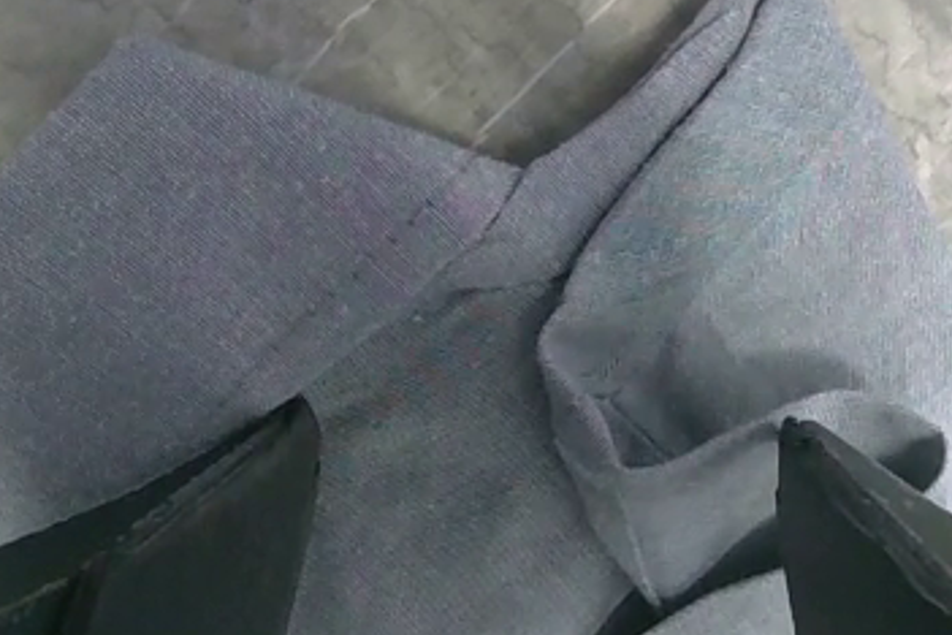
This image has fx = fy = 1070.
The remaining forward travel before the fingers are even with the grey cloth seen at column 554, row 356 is 1.2cm.
